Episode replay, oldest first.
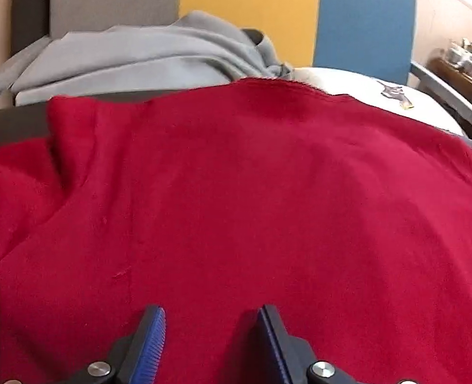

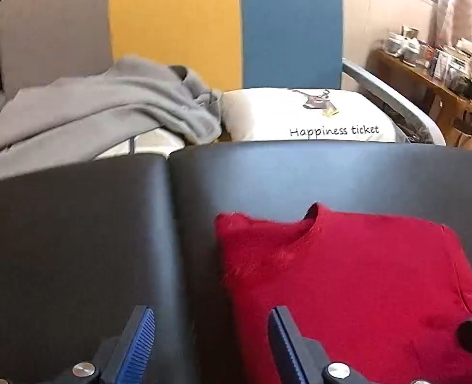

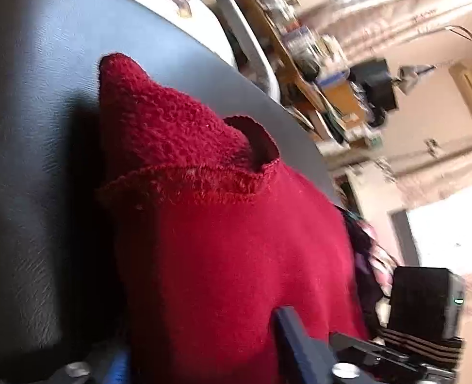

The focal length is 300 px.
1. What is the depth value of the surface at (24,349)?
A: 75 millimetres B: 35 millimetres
A
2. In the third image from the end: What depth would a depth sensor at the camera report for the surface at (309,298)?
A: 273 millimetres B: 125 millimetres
B
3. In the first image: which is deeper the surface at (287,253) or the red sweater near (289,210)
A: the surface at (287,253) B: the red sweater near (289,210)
B
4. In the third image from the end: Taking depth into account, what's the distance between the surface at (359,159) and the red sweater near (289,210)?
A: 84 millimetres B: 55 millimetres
A
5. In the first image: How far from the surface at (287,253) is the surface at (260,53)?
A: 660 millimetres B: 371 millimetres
A
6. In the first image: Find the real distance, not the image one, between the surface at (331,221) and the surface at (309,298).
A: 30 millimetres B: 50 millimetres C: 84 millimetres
B
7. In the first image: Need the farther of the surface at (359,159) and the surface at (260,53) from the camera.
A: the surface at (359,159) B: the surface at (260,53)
B
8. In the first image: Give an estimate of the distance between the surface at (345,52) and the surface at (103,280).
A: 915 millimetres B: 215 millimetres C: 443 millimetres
A
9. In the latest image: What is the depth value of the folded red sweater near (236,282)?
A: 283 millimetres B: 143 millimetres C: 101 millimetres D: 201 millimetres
C
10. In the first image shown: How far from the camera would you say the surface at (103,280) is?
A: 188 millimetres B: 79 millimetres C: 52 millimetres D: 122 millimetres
D
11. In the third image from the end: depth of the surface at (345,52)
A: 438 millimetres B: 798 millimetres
B
